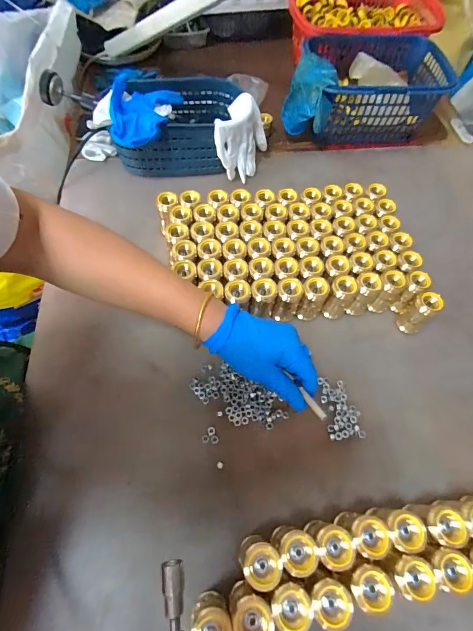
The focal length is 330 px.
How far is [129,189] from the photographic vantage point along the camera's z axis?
571 mm

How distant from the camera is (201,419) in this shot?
0.378m

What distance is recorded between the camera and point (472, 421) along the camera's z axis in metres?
0.389

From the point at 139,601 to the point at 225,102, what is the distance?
70.2 centimetres

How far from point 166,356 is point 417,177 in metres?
0.532

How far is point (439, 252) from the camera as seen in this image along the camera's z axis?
504 millimetres

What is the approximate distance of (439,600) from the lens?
31.8 centimetres

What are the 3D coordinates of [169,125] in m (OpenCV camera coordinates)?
(-0.101, -0.287, 0.501)

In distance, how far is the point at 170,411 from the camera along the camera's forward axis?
0.383 metres

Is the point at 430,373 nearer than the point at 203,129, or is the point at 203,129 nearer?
the point at 430,373

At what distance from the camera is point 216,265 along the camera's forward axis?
16.31 inches

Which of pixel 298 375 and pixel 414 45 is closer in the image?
pixel 298 375

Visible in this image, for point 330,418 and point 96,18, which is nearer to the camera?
point 330,418

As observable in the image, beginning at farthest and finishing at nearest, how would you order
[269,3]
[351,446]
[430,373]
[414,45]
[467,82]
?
[467,82], [269,3], [414,45], [430,373], [351,446]

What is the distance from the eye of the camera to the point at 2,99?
1.904ft

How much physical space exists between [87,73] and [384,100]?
0.668 metres

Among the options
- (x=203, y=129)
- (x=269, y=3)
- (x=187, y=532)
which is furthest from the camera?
(x=269, y=3)

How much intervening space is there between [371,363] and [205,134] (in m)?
0.415

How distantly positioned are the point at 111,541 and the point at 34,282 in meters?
0.814

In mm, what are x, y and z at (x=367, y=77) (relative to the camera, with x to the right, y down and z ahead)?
(216, -392, 545)

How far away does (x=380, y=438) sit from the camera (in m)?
0.375

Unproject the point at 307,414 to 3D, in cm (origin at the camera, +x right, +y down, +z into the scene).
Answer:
(8.2, 11.5, 38.3)

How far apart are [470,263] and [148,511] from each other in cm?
54.8
